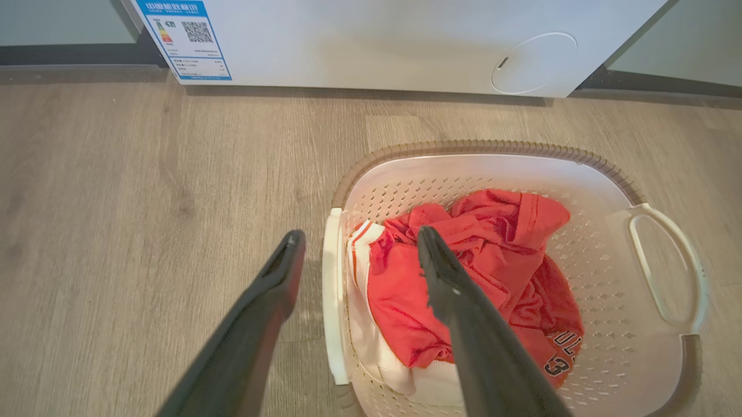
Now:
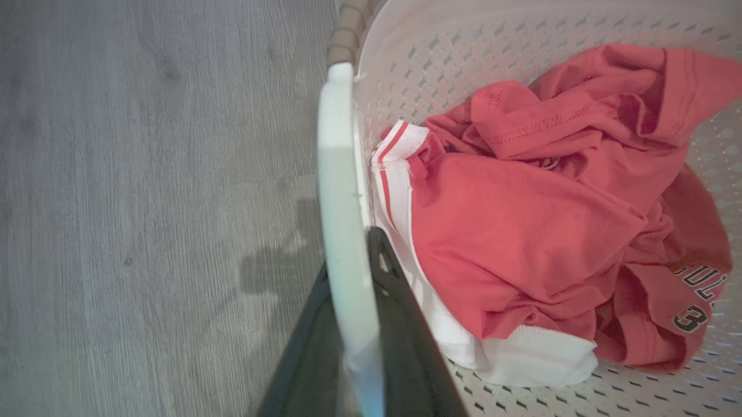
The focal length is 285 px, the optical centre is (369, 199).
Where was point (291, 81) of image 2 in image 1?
[316, 225]
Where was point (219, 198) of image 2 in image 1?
hidden
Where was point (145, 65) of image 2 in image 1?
[160, 197]
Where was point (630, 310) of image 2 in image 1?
out of view
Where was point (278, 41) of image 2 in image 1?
[306, 181]
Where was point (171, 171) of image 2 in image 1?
[163, 327]
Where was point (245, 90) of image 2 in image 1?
[264, 232]
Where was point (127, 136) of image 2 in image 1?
[121, 278]
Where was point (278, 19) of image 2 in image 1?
[309, 158]
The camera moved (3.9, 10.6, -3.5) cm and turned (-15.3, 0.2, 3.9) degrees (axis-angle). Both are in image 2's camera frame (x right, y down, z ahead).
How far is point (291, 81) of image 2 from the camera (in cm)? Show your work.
Match in image 1: (316, 225)
Lens distortion: small
Without the rotation = (316, 225) rotated by (15.3, -0.2, -3.9) degrees = (314, 152)
Disparity in y = 152 - 81 = 71 px
Pixels from centre = 152 - 199 = -47 px
Depth = (focal length * move down - pixels from centre * move ahead) / disparity = (285 * 10.6 - (-47) * (-3.5)) / 71 = (3021 - 164.5) / 71 = 2856.5 / 71 = 40.2 cm
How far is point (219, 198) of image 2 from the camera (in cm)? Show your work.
Match in image 1: hidden, so can't triangulate
Estimated depth ~ 36.3 cm
